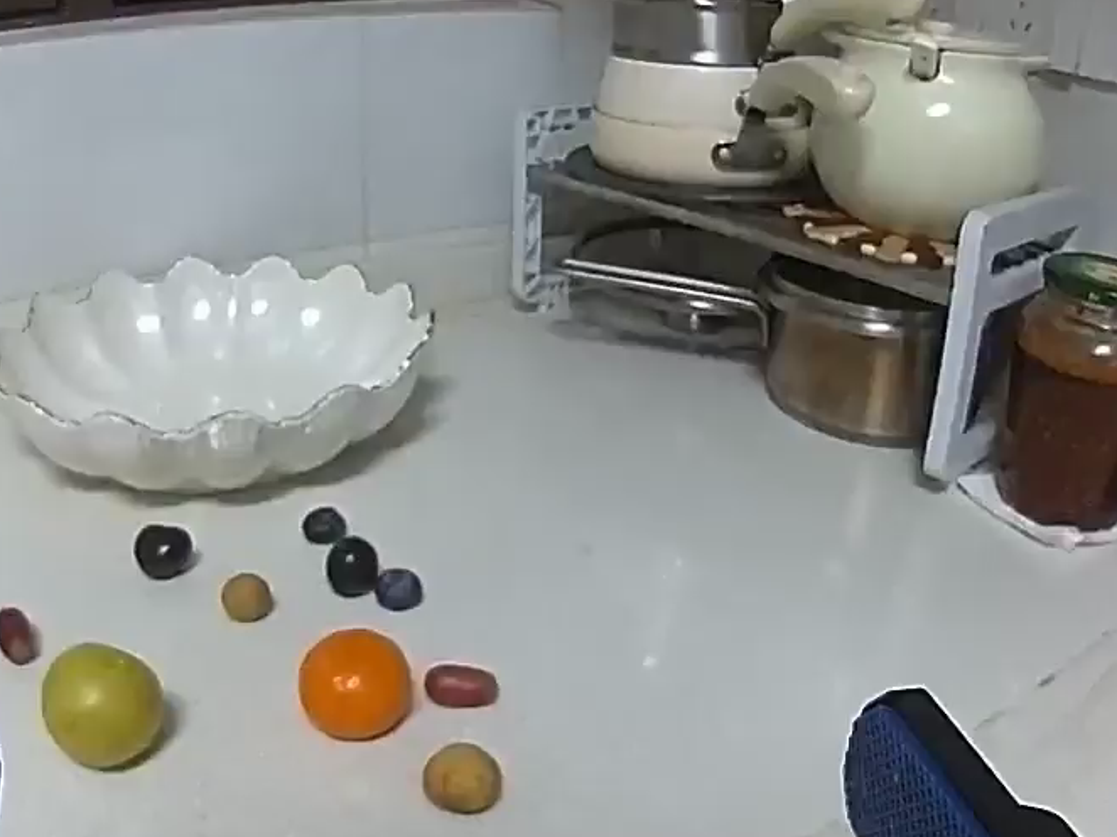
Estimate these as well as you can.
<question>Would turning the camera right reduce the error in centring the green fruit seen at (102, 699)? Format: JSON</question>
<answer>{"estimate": "no"}</answer>
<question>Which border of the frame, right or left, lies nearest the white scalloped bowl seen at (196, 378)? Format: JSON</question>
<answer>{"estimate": "left"}</answer>
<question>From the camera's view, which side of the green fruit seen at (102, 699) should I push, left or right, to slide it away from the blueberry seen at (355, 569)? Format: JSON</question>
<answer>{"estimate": "right"}</answer>
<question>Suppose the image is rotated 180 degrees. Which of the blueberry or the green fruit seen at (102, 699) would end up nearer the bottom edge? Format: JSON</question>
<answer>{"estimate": "the blueberry"}</answer>
